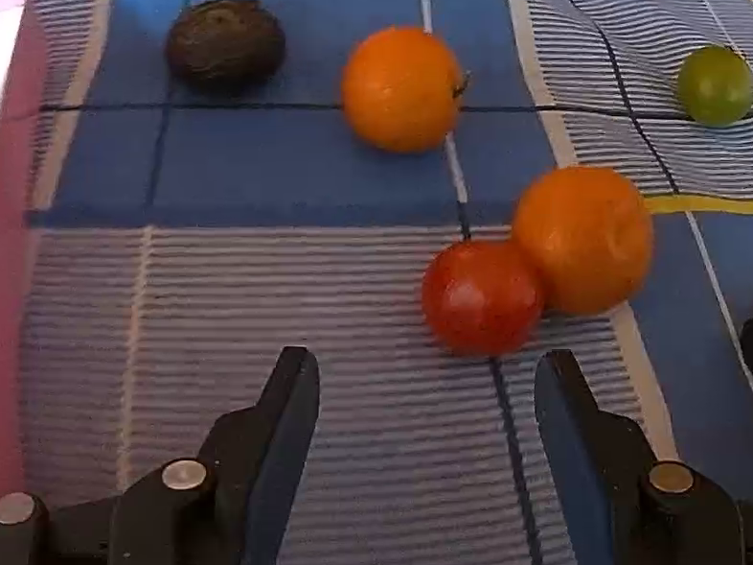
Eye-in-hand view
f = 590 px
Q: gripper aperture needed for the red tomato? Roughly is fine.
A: Looks like 3 cm.
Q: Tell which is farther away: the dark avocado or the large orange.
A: The dark avocado, by depth.
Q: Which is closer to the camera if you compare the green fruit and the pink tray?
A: the pink tray
